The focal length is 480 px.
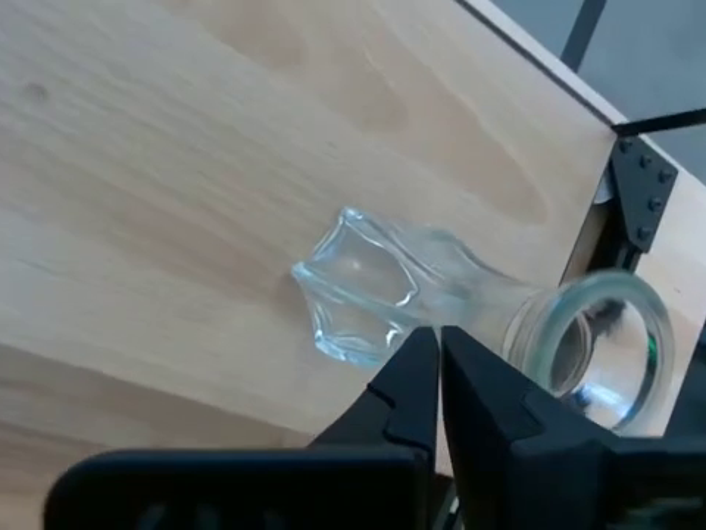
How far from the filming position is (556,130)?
0.755ft

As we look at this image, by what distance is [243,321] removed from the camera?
18.9 centimetres

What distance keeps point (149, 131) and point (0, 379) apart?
0.392 ft

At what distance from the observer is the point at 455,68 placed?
0.208 m

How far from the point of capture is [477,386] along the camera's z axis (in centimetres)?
7.3

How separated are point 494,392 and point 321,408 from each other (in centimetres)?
14.2

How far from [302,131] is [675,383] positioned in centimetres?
33.6

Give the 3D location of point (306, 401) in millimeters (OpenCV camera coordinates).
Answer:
(-19, 56, 200)

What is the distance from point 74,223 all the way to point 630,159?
28.9cm

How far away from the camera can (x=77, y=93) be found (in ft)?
0.541

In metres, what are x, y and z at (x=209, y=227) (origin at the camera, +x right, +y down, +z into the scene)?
(-0.053, -0.014, 0.182)

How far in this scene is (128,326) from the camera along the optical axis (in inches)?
6.96

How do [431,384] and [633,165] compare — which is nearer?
[431,384]

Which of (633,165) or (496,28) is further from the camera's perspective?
(633,165)

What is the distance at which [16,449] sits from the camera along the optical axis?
20.6cm

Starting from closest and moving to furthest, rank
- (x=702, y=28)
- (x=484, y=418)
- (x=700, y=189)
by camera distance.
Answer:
(x=484, y=418)
(x=700, y=189)
(x=702, y=28)

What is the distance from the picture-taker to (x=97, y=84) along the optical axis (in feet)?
0.546
